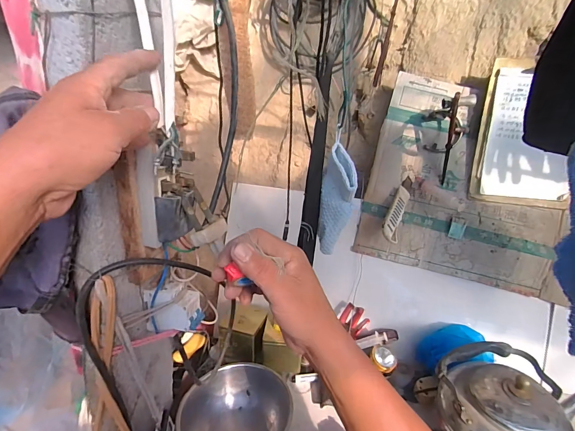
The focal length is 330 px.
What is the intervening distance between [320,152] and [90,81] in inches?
11.45

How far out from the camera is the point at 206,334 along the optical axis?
0.862m

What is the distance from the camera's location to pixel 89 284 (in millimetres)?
404

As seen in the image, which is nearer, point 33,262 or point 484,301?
point 33,262

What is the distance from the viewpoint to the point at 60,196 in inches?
9.83

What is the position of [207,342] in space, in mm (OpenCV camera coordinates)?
(-189, 311, 838)

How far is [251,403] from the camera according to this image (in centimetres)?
69.9

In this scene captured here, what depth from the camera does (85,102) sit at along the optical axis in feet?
0.825

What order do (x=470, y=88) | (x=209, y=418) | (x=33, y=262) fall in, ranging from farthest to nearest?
1. (x=470, y=88)
2. (x=209, y=418)
3. (x=33, y=262)

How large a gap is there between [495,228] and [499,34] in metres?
0.461

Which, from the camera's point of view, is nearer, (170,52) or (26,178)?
(26,178)

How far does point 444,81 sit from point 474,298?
60.3cm

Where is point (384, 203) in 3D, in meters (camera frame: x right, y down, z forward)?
(0.239, -0.029, 0.786)

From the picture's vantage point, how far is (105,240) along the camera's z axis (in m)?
0.406

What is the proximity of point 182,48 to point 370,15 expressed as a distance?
46.2cm

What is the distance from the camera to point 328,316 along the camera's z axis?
0.311 metres

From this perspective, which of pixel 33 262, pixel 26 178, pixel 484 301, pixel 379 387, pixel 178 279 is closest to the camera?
pixel 26 178

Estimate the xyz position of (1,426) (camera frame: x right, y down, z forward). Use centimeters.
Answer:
(-114.8, 85.8, 148.2)

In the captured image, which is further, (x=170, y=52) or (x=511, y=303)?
(x=511, y=303)

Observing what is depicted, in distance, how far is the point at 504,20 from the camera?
0.732 meters

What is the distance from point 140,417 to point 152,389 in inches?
1.58

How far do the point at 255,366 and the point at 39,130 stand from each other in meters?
0.576

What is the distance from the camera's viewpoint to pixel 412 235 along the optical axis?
769 mm
